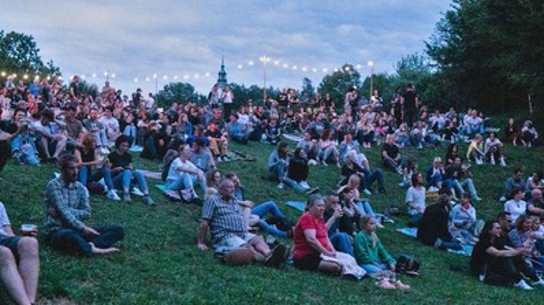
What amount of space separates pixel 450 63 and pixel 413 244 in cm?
3739

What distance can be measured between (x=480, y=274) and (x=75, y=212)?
24.0ft

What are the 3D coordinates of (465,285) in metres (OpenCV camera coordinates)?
(3.11, 2.15, 10.30)

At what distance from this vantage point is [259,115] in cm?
2973

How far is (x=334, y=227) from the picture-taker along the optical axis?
41.8 feet

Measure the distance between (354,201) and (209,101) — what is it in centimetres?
1745

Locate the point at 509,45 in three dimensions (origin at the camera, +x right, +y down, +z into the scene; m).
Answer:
(13.06, -5.89, 35.73)

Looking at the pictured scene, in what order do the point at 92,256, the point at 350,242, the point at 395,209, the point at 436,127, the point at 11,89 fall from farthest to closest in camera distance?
the point at 436,127 → the point at 11,89 → the point at 395,209 → the point at 350,242 → the point at 92,256

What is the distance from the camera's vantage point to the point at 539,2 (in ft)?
101

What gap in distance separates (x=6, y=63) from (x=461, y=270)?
73787 millimetres

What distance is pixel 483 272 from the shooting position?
11453mm

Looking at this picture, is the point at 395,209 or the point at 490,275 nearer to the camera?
the point at 490,275

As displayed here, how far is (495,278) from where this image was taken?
11084 millimetres

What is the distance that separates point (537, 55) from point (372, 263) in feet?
78.5

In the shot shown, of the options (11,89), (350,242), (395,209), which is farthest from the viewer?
(11,89)

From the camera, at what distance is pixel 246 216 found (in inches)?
433

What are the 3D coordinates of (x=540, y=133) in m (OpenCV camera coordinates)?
(14.41, -1.01, 34.83)

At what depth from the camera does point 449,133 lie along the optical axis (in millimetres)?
30955

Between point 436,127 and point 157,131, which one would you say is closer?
point 157,131

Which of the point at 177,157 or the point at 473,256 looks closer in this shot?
the point at 473,256

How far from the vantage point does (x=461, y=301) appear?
28.2 ft

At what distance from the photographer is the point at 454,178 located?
20134 mm

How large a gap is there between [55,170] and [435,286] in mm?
8880
